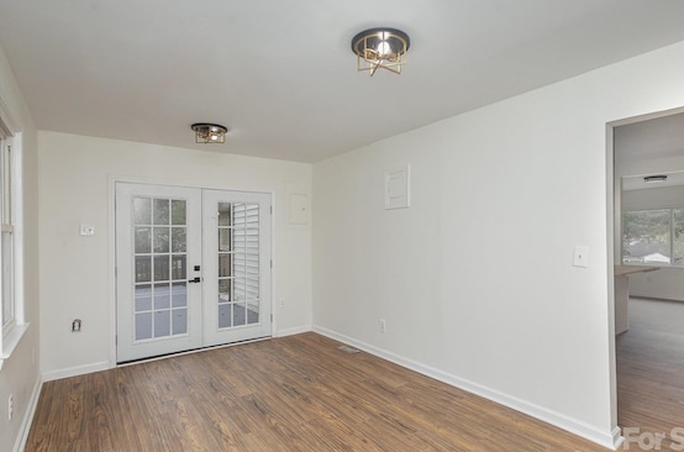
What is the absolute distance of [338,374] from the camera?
357 centimetres

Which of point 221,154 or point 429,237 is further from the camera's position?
point 221,154

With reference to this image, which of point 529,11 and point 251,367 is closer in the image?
point 529,11

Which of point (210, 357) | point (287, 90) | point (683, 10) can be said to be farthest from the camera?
point (210, 357)

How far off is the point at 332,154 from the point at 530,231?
2693 mm

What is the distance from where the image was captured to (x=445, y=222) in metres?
3.38

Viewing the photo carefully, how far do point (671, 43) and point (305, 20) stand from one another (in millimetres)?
2001

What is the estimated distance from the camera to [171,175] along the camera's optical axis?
4334 millimetres

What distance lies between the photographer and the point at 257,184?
4885mm

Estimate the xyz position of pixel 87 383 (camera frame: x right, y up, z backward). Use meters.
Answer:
(-2.35, -1.45, -3.52)

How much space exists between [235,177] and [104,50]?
257 centimetres

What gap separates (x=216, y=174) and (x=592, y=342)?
13.4 feet

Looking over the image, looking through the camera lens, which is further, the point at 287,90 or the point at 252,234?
the point at 252,234

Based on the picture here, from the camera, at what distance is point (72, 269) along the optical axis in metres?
3.81

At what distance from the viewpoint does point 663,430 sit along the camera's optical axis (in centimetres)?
240

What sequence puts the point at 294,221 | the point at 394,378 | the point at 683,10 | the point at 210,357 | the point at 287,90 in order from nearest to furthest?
the point at 683,10, the point at 287,90, the point at 394,378, the point at 210,357, the point at 294,221

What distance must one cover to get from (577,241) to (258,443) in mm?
2468

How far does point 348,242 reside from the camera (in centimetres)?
462

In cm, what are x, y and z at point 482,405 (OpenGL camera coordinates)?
(109, -140, -284)

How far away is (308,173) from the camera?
532 cm

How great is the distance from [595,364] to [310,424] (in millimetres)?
1947

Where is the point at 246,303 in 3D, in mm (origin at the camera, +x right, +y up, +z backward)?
(-1207, -982, -4793)

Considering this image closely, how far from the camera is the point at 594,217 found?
2.37 metres
